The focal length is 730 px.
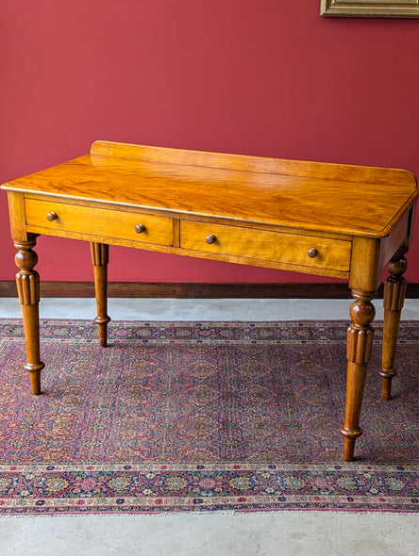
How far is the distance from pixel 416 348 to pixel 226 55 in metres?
1.75

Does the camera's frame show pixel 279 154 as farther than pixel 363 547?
Yes

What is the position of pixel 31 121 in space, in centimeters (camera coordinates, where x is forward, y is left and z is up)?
(386, 94, 83)

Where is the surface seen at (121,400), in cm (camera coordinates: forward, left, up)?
(304, 37, -51)

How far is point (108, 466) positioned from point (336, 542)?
2.75 ft

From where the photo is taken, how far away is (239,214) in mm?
2466

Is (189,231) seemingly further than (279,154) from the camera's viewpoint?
No

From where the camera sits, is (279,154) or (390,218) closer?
(390,218)

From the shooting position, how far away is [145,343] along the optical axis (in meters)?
3.55

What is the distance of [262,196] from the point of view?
2694mm

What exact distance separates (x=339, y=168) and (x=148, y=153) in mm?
832

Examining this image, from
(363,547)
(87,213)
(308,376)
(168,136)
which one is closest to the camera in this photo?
(363,547)

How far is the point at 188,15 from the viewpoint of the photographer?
12.1 ft

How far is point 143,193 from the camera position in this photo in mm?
2708

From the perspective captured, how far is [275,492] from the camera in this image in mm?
2478

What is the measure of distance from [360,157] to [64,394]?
6.53 ft

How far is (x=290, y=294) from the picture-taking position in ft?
13.6

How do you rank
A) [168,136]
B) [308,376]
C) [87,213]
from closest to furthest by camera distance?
1. [87,213]
2. [308,376]
3. [168,136]

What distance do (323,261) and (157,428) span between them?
38.4 inches

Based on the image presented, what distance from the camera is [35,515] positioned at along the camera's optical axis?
92.9 inches

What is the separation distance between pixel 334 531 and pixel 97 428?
1.01 m

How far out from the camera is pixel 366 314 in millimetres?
2409

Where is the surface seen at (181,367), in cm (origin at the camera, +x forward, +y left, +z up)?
(332, 13, -41)
